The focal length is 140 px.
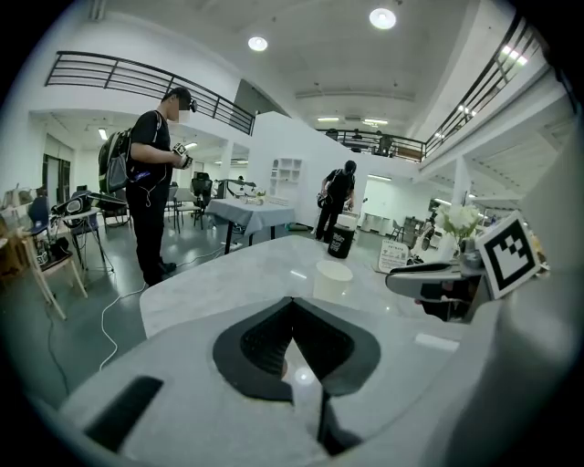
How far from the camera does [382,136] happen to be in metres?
3.772

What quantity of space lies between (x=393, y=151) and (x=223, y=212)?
5391 mm

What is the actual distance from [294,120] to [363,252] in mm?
4051

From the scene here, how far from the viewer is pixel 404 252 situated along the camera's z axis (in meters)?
0.409

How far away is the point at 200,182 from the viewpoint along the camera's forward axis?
2.672 m

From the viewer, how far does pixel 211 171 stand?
448.8 centimetres

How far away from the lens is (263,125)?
12.621 feet

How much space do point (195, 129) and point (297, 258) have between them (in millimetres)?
4196

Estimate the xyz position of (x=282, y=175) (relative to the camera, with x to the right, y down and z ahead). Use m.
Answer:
(-0.278, -1.537, 3.726)

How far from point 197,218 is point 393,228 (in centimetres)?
606.7

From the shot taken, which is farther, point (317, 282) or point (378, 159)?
point (378, 159)

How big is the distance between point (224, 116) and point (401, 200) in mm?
6392

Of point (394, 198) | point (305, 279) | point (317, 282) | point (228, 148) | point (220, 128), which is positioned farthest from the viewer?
point (394, 198)

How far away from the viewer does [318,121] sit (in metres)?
5.902

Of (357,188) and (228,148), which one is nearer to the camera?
(357,188)

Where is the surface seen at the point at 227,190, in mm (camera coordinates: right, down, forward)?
(-1637, -1014, 3243)

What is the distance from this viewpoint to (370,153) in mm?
4147

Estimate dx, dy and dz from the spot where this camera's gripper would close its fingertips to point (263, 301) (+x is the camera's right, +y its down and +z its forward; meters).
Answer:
(-0.062, 0.081, 0.129)

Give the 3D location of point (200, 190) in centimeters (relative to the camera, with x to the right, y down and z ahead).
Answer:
(-207.3, -90.1, 271.6)

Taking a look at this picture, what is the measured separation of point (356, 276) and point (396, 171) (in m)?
5.110

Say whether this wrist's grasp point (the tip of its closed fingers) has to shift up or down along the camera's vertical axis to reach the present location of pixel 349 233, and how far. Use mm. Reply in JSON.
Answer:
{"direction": "up", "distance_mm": 39}

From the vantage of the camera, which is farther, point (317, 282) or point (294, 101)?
point (294, 101)

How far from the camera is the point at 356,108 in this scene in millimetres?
4474

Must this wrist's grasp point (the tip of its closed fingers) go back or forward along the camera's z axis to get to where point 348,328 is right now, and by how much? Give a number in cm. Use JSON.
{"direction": "back", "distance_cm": 4.9}

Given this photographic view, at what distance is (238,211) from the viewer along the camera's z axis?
115.1 cm

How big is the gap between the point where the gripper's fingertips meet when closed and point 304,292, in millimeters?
192

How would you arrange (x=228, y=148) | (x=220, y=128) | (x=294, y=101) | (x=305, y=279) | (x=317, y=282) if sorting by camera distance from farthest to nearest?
(x=294, y=101) → (x=228, y=148) → (x=220, y=128) → (x=305, y=279) → (x=317, y=282)
